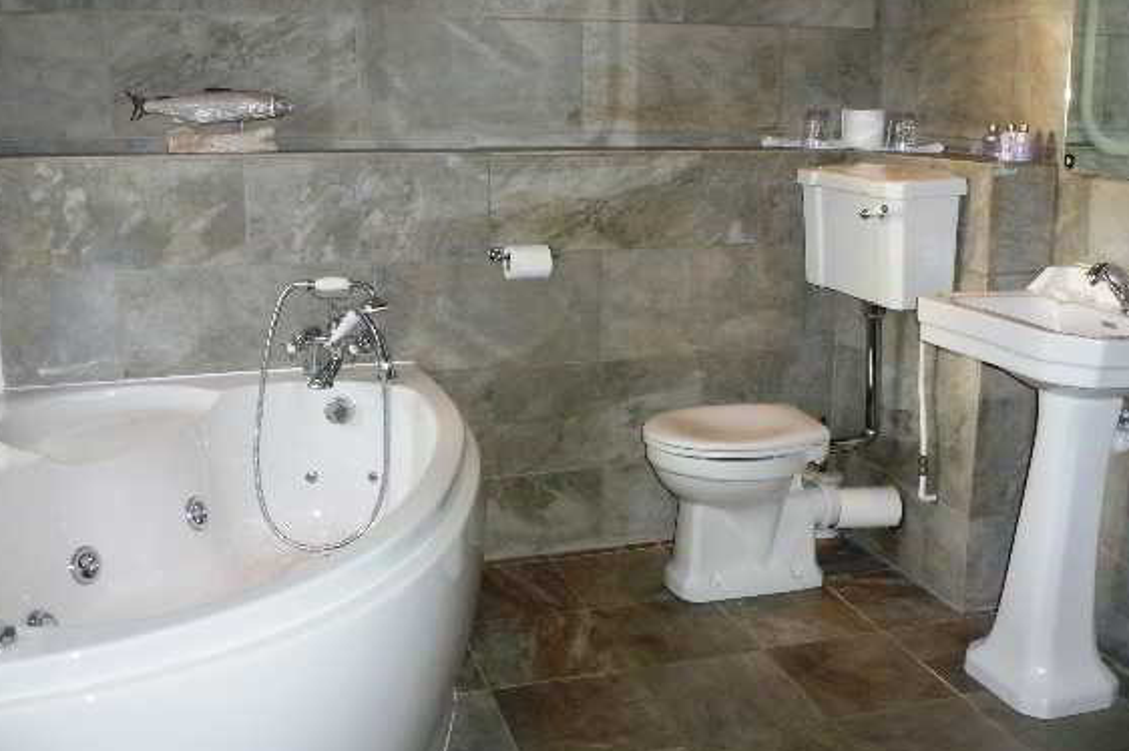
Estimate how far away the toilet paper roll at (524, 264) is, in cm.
283.7
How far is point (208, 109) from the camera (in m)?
2.69
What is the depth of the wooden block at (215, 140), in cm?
271.7
